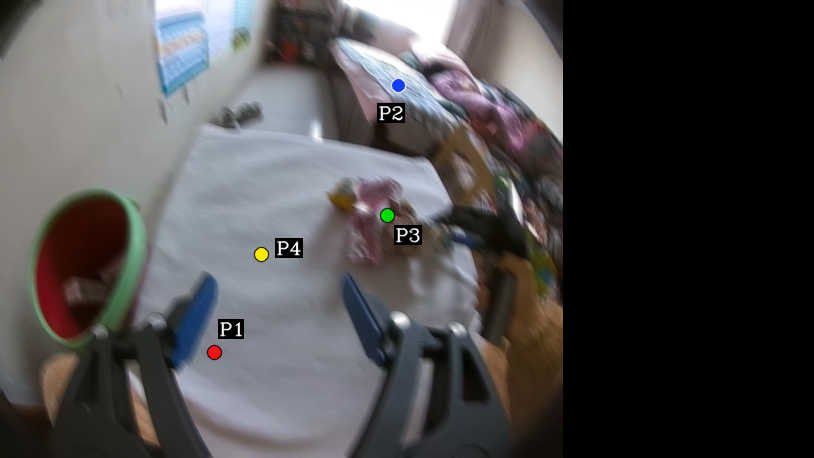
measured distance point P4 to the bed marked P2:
87.2 cm.
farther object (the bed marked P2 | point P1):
The bed marked P2.
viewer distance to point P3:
28.9 cm.
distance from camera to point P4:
25.9 cm.
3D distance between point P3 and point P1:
28.6 cm.
